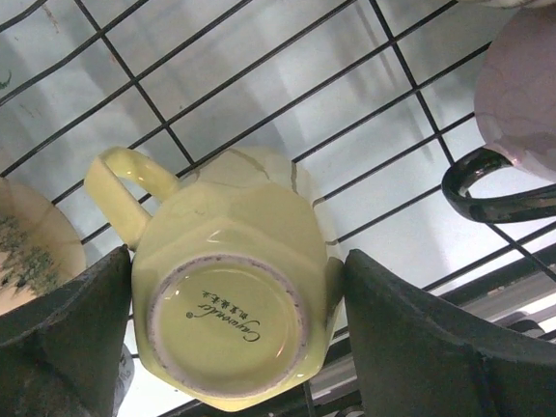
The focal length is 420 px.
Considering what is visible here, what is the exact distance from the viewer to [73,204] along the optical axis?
243 mm

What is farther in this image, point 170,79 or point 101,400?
point 170,79

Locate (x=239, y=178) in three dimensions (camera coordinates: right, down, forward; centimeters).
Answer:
(-1.3, -1.0, 14.2)

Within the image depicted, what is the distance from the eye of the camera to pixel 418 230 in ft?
0.86

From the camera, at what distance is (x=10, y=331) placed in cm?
7.4

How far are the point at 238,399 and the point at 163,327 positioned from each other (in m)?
0.03

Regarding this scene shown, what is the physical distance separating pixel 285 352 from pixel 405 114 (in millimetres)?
157

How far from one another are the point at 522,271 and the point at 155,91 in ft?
0.84

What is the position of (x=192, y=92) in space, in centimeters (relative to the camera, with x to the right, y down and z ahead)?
(-4.6, -6.2, 21.7)

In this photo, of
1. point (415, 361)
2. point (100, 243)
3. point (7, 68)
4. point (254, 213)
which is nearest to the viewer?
point (415, 361)

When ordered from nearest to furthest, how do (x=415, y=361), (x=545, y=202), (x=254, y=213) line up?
(x=415, y=361)
(x=254, y=213)
(x=545, y=202)

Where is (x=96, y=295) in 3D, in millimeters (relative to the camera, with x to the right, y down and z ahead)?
(-46, 22, 101)

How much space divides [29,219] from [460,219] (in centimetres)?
23.7

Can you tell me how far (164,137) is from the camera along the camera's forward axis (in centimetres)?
22.5

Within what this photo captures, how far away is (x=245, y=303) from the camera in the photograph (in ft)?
0.38

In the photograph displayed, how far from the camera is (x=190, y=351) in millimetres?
119

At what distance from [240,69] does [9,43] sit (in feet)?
0.41

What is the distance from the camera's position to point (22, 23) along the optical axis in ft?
0.68

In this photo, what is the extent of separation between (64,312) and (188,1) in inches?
6.88

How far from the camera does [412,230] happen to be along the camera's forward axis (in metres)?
0.26

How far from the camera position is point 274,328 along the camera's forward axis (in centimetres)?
11.8

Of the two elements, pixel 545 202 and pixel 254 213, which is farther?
pixel 545 202

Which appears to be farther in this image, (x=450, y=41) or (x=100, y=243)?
(x=100, y=243)
